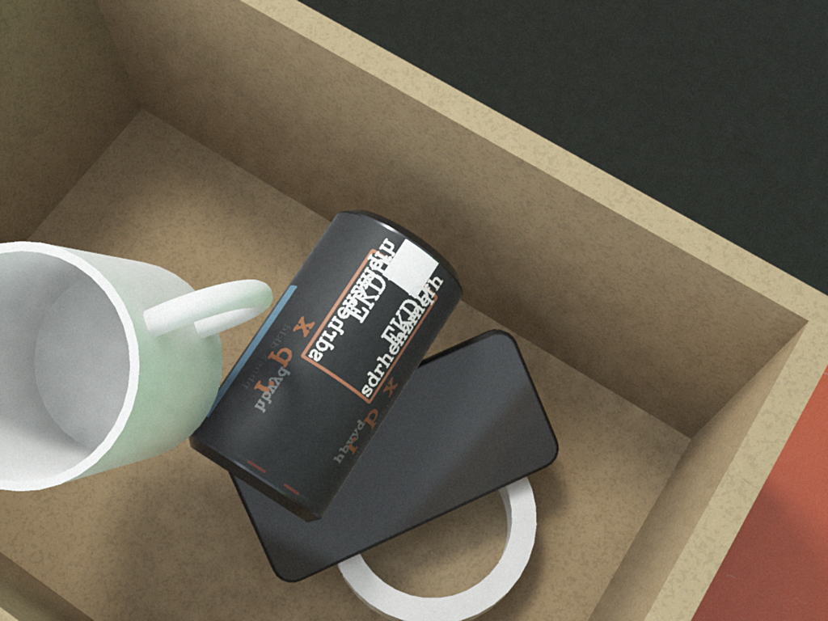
I want to know how far the mug @ (90, 360) is from the camera.
(a) 22.5 cm
(b) 42.7 cm

(b)

Could you figure out which of the can @ (329, 361) and the phone @ (420, 458) is farther away?
(a) the can
(b) the phone

(b)

Along the viewing direction, how far away is the surface at (808, 31)?
(a) 85.0 cm
(b) 22.5 cm
(c) 11.6 cm
(d) 43.7 cm

(a)

Which is farther from the spot the photo was taken from, the surface at (63, 490) or the surface at (339, 359)?
(a) the surface at (63, 490)
(b) the surface at (339, 359)

(a)

How far is the can @ (329, 361) from the surface at (722, 404)?
(a) 11.3 cm
(b) 18.6 cm

(b)

Say the depth of the surface at (722, 404).
(a) 47.8 cm
(b) 132.4 cm
(c) 94.2 cm
(d) 67.1 cm

(a)

